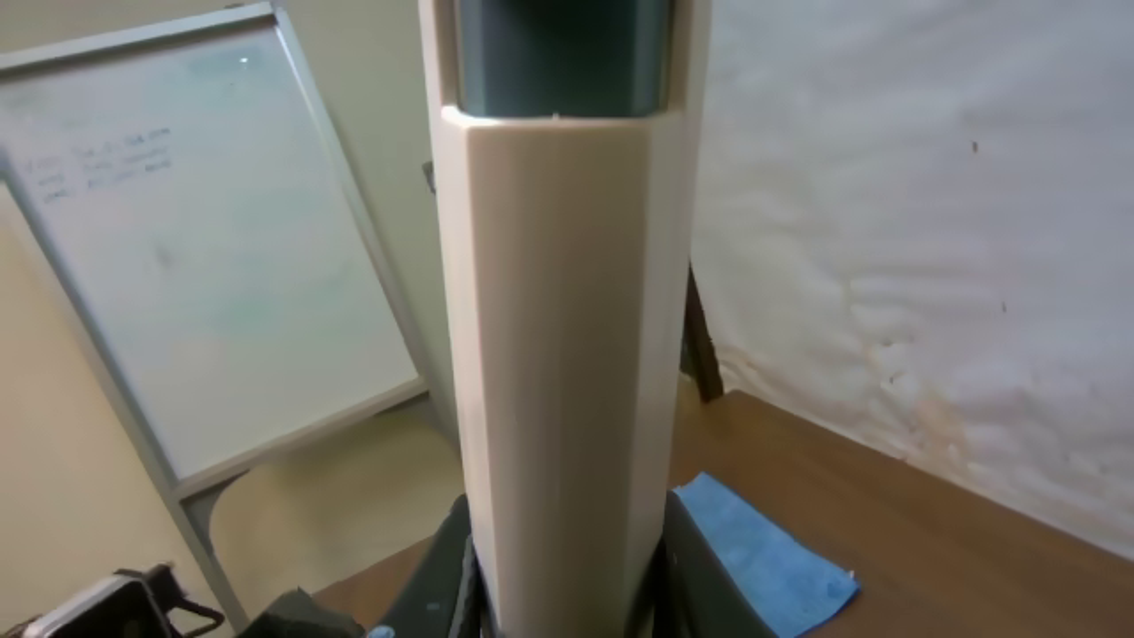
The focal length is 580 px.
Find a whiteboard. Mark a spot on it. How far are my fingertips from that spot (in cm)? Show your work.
Where the fingertips would meet: pixel (564, 502), depth ≈ 9.9 cm
Whiteboard: pixel (195, 231), depth ≈ 133.2 cm
Ahead = object depth - fingertip depth = 133.2 - 9.9 = 123.3 cm
Right of the fingertips ≈ -84.8 cm
Down from the fingertips ≈ -24.3 cm
Distance = sqrt(ahead^2 + right^2 + down^2) = sqrt(123.3^2 + (-84.8)^2 + (-24.3)^2) = 151.6 cm
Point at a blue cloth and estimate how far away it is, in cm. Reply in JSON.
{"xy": [762, 550], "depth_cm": 64.9}
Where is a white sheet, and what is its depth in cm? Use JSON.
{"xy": [957, 195], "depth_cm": 53.1}
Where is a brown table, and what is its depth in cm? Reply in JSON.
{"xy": [922, 514], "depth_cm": 62.2}
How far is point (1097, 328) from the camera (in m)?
0.46
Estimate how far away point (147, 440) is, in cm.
132.8
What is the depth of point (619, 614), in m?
0.07
